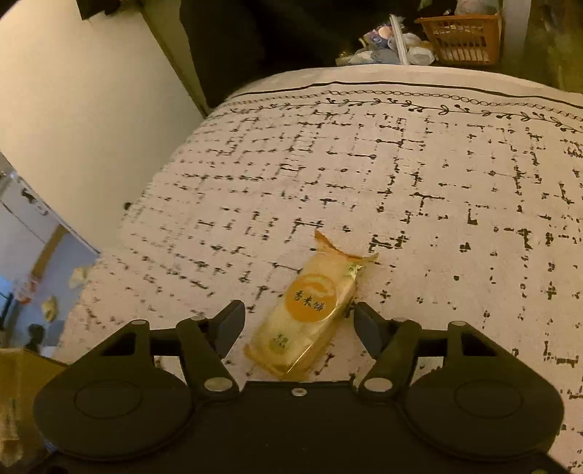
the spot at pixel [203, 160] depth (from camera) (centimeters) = 33.3
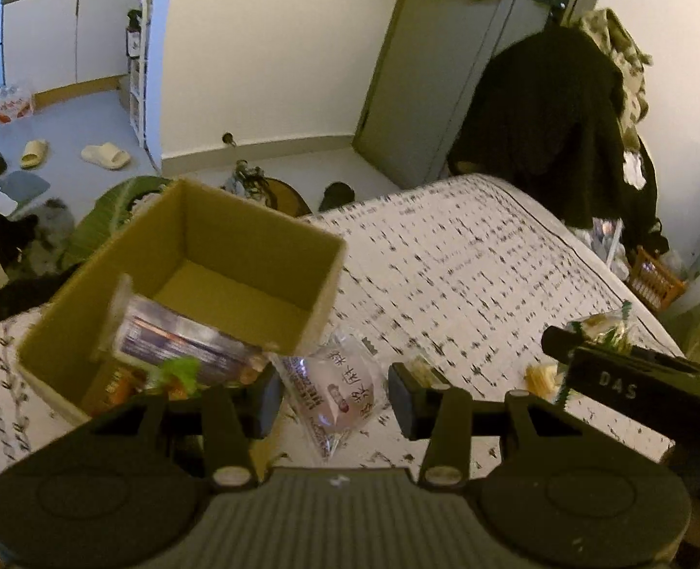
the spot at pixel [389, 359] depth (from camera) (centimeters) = 32.9
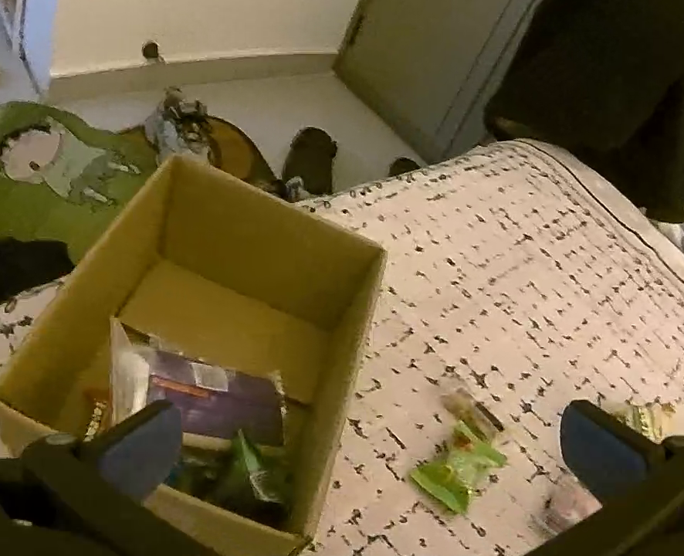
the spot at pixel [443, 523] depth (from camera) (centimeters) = 35.4
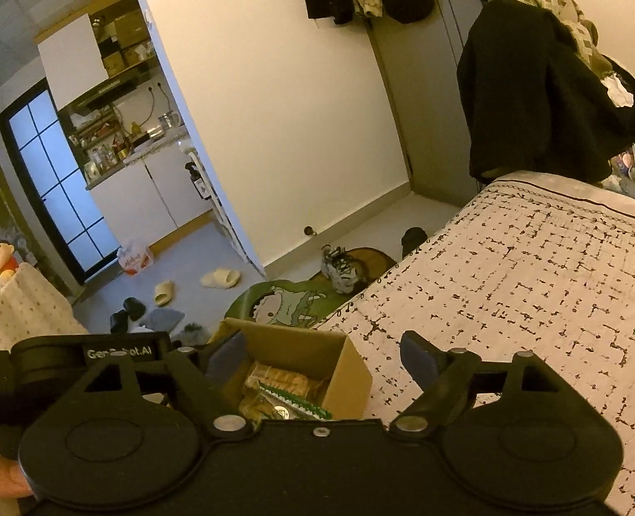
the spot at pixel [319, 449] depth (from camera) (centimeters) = 5.0
